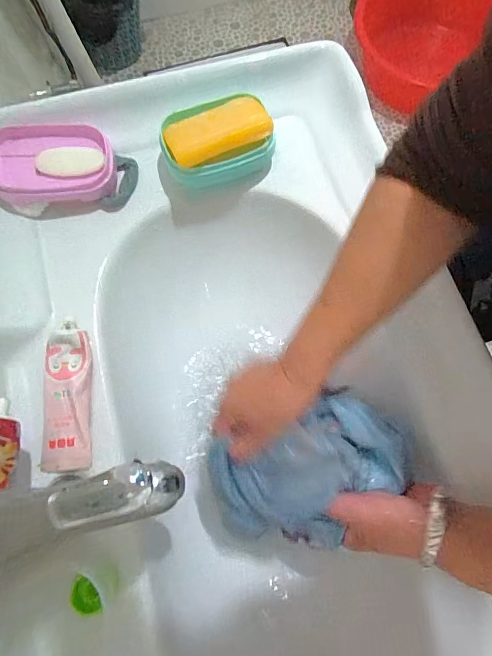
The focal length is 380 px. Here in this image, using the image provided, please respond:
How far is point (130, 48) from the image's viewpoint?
122.2 cm

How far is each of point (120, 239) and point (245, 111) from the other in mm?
194

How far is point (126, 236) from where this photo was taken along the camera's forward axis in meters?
0.431

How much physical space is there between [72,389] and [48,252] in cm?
15.9

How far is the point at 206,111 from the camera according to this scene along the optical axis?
39.1cm

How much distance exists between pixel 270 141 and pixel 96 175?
0.187m

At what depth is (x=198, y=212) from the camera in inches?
17.23

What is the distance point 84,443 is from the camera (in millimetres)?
354

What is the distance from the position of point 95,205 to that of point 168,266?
10.4 cm

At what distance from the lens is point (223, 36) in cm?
135.6

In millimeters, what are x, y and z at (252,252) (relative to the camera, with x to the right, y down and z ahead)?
(8, -96, 474)

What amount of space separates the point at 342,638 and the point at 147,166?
0.537 metres

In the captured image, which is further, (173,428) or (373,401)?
(173,428)

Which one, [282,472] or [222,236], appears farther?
[222,236]

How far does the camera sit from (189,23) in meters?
1.283

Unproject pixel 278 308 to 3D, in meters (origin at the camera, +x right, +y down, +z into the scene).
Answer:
(0.043, -0.027, 0.498)

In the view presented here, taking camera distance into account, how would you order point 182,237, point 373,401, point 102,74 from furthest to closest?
1. point 102,74
2. point 182,237
3. point 373,401

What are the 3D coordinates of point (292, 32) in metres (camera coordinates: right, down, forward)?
(0.170, -1.083, 1.319)

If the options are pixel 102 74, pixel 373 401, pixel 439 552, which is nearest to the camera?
pixel 439 552

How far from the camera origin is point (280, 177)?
1.560ft

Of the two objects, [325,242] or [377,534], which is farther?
[325,242]

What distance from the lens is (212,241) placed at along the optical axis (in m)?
0.461

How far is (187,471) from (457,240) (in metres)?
0.368
